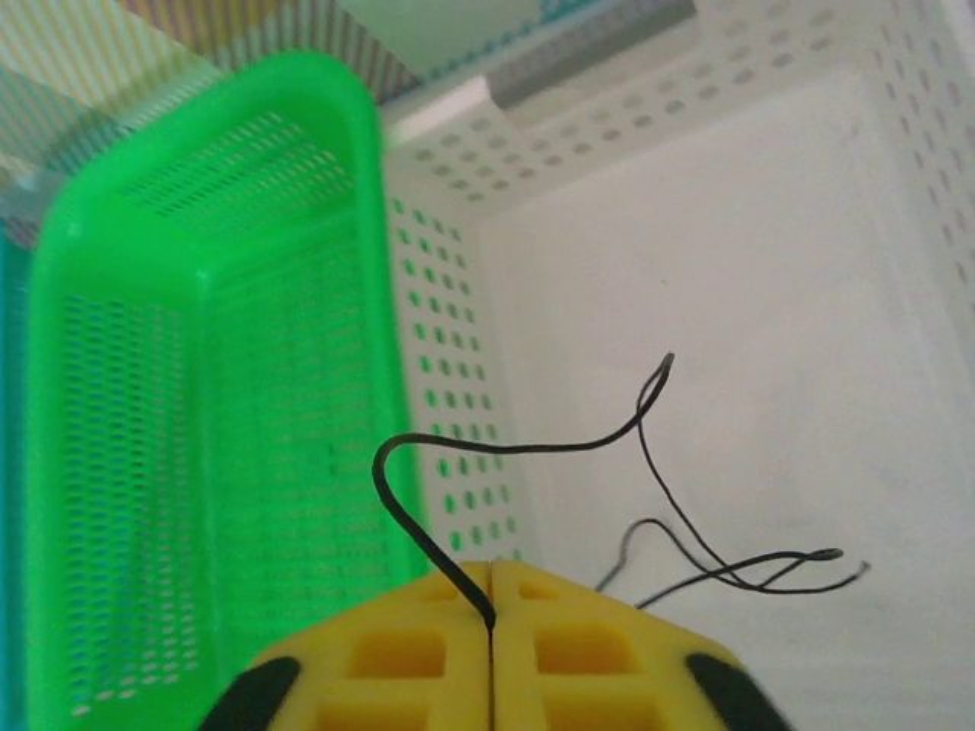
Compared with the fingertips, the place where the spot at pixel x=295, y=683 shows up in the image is lower.
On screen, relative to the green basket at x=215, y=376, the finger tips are lower.
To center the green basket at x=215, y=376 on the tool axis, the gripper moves 19 centimetres left and 12 centimetres down.
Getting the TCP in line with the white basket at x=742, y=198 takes 11 centimetres right and 2 centimetres up.
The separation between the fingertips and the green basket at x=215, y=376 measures 37 centimetres.
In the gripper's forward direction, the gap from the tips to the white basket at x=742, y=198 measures 20 centimetres.
